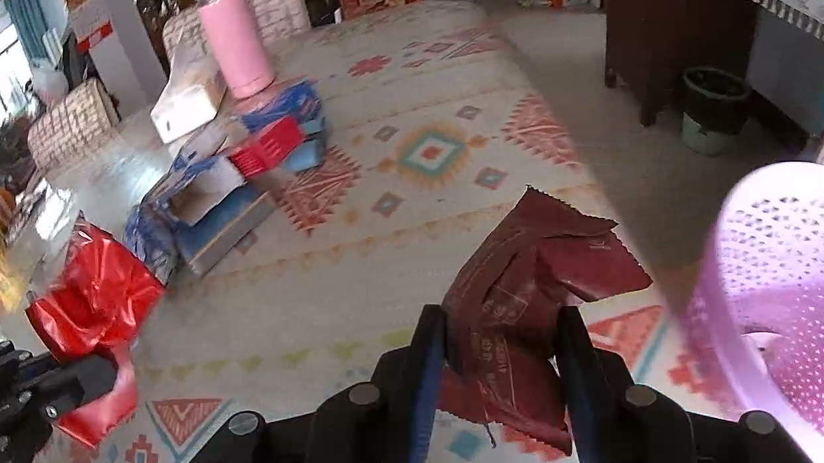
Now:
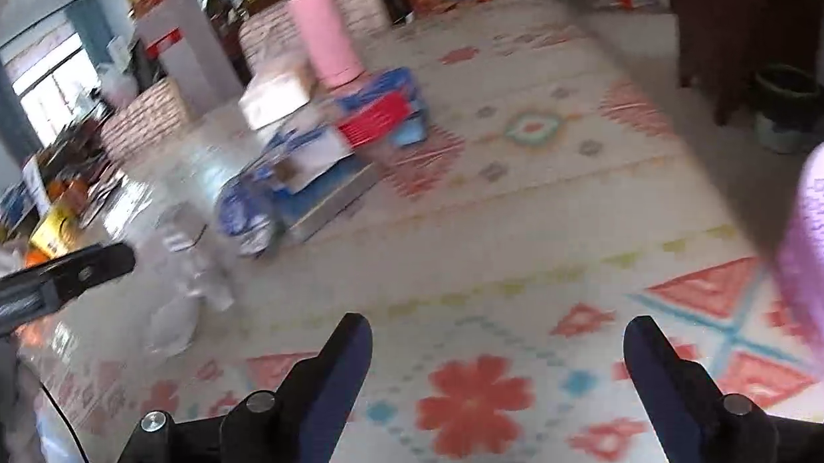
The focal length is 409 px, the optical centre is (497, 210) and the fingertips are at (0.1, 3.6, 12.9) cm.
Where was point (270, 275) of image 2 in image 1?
[170, 314]
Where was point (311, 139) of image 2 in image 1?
[206, 168]
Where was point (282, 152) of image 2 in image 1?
[180, 179]
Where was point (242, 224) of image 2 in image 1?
[143, 258]
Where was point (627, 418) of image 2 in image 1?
out of view
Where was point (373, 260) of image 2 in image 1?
[266, 301]
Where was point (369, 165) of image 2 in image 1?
[263, 194]
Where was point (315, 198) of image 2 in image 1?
[211, 231]
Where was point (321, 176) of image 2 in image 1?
[216, 207]
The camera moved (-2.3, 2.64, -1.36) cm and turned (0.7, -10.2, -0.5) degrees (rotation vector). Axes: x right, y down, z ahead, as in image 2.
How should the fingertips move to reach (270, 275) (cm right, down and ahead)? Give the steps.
Same point in image 1: (170, 314)
Lens distortion: too large to triangulate
Depth ~ 27.5 cm
Right of the camera ~ -17.4 cm
Down from the camera ~ 5.0 cm
From the fingertips = (right, down, depth) - fingertips = (-17.4, 5.0, 27.5) - (0.1, 3.6, 12.9) = (-17.5, 1.4, 14.6) cm
Between the fingers? no
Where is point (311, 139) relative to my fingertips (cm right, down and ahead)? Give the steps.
Same point in image 1: (206, 168)
Lens distortion: large, but it has little effect on this depth
With the camera's turn undone = (206, 168) rotated by (-0.7, 10.2, 0.5) degrees = (305, 175)
Parallax in y = 175 - 139 = 36 px
Pixels from centre = 175 - 210 = -35 px
Depth = (focal length * move down - pixels from centre * move ahead) / parallax = (409 * 2.64 - (-35) * (-1.36)) / 36 = (1079.76 - 47.6) / 36 = 1032.16 / 36 = 28.7 cm
Right of the camera ~ -14.2 cm
Down from the camera ~ -5.4 cm
From the fingertips = (right, down, depth) - fingertips = (-14.2, -5.4, 28.7) - (0.1, 3.6, 12.9) = (-14.3, -9.0, 15.8) cm
Between the fingers? no
